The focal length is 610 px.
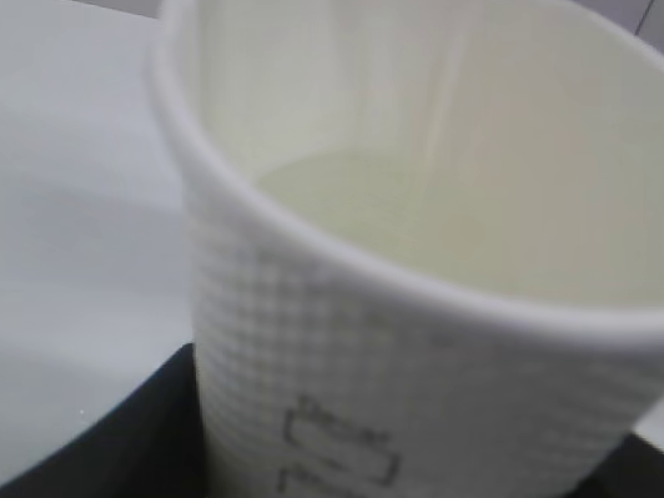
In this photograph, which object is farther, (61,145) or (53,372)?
(61,145)

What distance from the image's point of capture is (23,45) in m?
0.426

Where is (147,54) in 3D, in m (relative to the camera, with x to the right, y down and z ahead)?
(-0.135, -0.143, 0.451)

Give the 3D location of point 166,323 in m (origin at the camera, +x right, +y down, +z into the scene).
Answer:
(-0.071, 0.032, 0.267)

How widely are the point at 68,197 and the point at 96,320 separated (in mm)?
86

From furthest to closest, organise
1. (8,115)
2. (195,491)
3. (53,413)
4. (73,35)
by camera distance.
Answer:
(73,35) > (8,115) > (53,413) > (195,491)

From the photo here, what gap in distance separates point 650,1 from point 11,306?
0.589 m

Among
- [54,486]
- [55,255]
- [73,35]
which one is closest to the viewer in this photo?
[54,486]

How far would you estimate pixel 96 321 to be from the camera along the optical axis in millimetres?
261

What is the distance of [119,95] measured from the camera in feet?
1.314

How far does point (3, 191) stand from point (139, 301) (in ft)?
0.331

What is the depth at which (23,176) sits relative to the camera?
0.321 meters

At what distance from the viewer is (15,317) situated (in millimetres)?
254

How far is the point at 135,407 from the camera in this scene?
0.273ft

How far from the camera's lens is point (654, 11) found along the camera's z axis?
0.572m

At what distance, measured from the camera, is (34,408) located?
0.226 metres

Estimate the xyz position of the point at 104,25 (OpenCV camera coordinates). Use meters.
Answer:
(-0.175, -0.172, 0.474)

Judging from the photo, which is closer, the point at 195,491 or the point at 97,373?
the point at 195,491

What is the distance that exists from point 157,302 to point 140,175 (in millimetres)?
98

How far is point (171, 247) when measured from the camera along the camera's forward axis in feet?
0.996

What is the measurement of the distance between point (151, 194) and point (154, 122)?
7.3 cm

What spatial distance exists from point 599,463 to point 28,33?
0.480 metres

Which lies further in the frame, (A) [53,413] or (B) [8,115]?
(B) [8,115]
